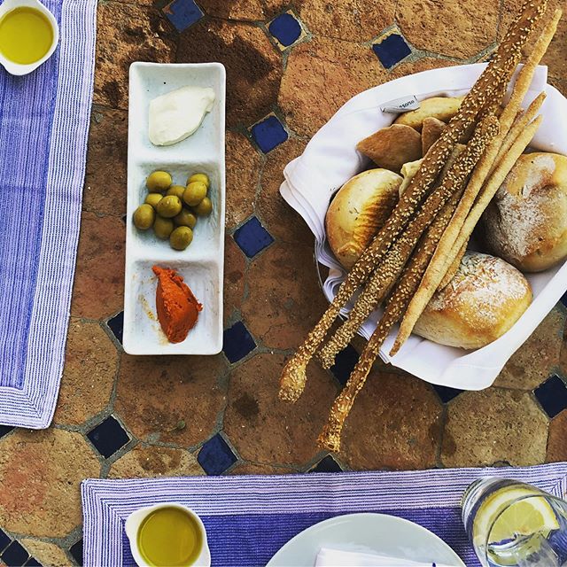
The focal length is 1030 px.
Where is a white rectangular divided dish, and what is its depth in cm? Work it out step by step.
Pixel: (205, 230)
Edge pixels: (174, 353), (176, 66)
Size in the image = √((176 - 174)² + (353 - 66)²) = 287 px
True size ≈ 26.7 cm
Distance = focal length · true size / size in the image = 1030 · 26.7 / 287 = 95.8 cm
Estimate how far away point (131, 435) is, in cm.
98.0
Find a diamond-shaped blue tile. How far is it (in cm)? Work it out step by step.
Pixel: (237, 342)
Edge pixels: (233, 363), (240, 321)
Size in the image = √((240 - 233)² + (363 - 321)²) = 43 px
True size ≈ 4.1 cm
Distance = focal length · true size / size in the image = 1030 · 4.1 / 43 = 98.2 cm
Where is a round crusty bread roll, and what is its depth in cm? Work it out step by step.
Pixel: (476, 303)
Edge pixels: (424, 337), (521, 273)
Size in the image = √((521 - 424)² + (337 - 273)²) = 116 px
True size ≈ 10.0 cm
Distance = focal length · true size / size in the image = 1030 · 10.0 / 116 = 88.8 cm
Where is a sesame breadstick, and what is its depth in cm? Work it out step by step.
Pixel: (462, 235)
Edge pixels: (390, 355), (539, 116)
Size in the image = √((539 - 390)² + (355 - 116)²) = 282 px
True size ≈ 24.1 cm
Distance = focal length · true size / size in the image = 1030 · 24.1 / 282 = 88.0 cm
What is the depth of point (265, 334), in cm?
98.5
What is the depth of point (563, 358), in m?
1.00
